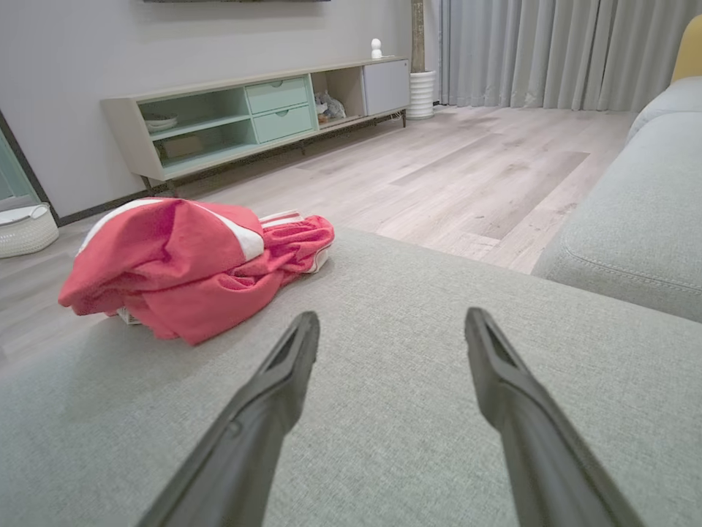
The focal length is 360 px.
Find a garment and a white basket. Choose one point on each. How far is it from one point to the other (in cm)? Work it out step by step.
Garment: at (188, 263), depth ≈ 29.9 cm
White basket: at (13, 230), depth ≈ 151.6 cm
Offset across the image ≈ 149.2 cm
Depth offset = 151.6 - 29.9 = 121.7 cm
Distance = √(offset across the image² + depth offset²) = √(149.2² + 121.7²) = 192.5 cm
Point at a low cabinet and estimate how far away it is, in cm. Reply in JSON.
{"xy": [262, 118], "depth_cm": 202.8}
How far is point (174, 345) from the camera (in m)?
0.343
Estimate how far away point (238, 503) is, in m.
0.062
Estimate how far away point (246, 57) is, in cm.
217.7
